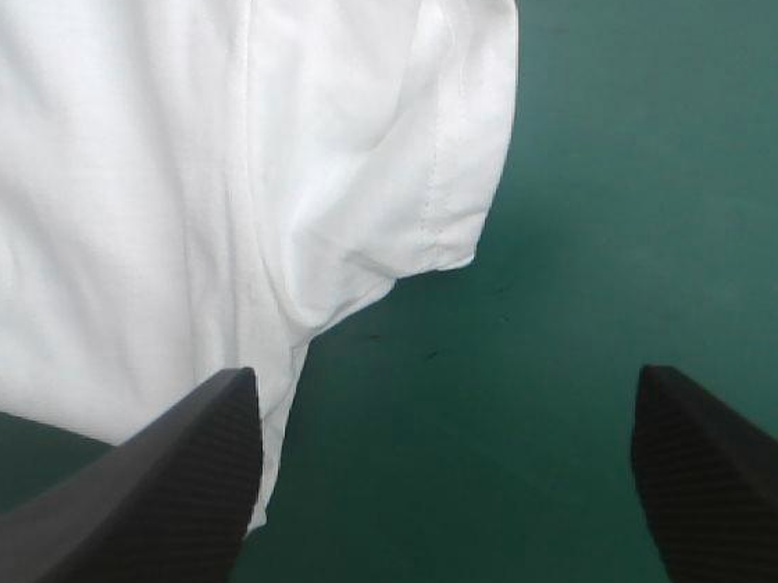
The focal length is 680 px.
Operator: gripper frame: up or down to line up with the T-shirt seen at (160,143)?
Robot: up
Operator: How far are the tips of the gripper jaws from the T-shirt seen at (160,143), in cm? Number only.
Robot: 12.8
